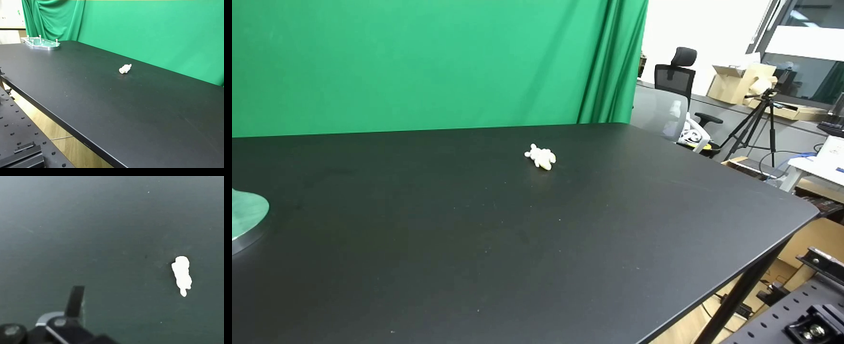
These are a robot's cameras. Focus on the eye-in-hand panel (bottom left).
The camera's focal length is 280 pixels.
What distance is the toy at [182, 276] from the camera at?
632 millimetres

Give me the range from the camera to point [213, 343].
775 millimetres

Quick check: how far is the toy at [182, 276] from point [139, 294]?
118 millimetres

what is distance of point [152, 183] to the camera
550 millimetres

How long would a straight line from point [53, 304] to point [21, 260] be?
142 millimetres

